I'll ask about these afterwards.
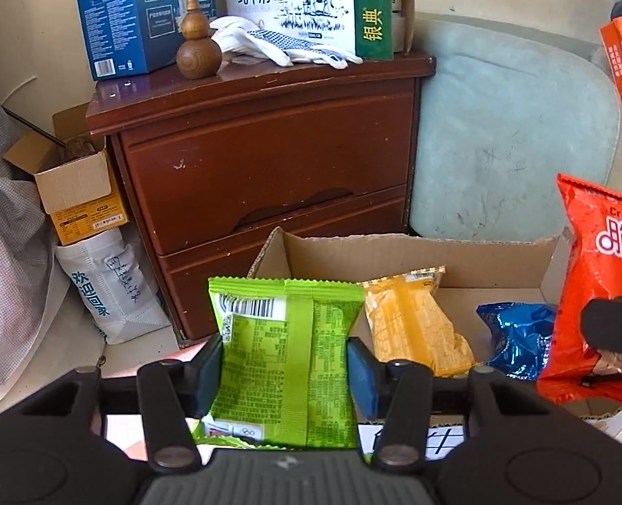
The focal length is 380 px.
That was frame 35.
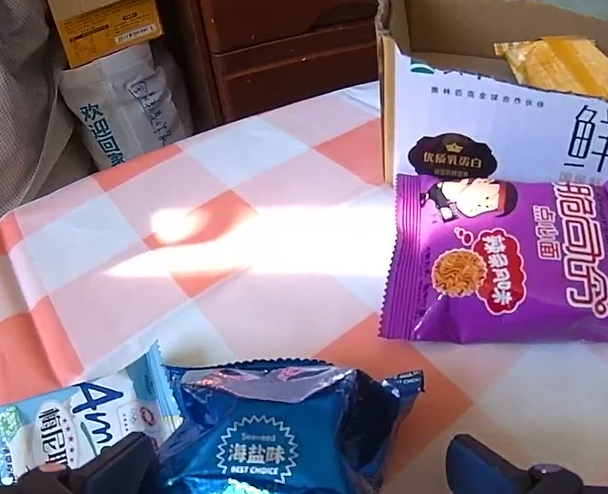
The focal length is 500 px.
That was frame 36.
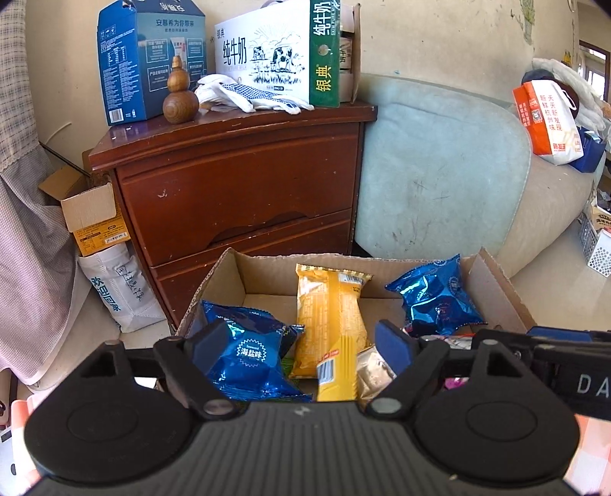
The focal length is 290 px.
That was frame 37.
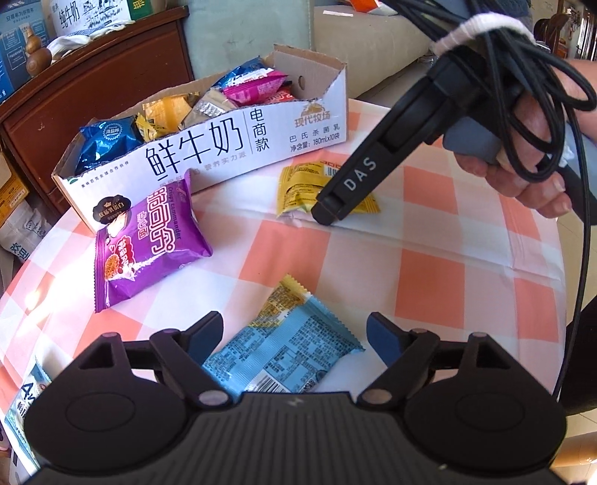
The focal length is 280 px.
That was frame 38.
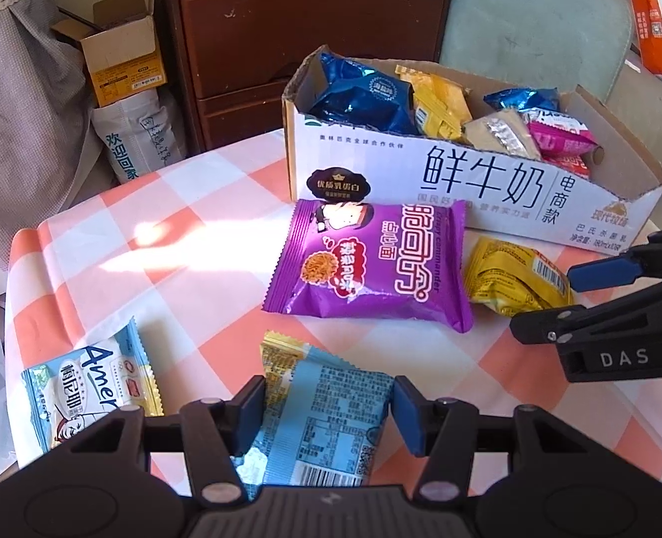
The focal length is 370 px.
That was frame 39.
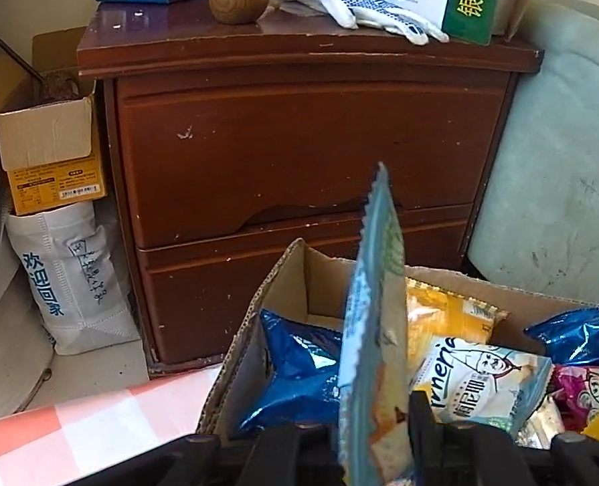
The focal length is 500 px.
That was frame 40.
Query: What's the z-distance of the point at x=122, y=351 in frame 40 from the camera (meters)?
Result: 0.73 meters.
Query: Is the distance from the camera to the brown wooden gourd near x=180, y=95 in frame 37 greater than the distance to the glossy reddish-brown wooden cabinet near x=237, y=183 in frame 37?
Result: No.
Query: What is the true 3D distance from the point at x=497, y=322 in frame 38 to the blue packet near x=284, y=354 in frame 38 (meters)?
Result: 0.16 meters.
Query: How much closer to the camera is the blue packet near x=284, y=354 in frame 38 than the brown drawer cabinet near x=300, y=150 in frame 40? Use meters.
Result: 0.36 meters.
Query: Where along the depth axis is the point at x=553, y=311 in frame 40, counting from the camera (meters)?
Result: 0.32 meters.
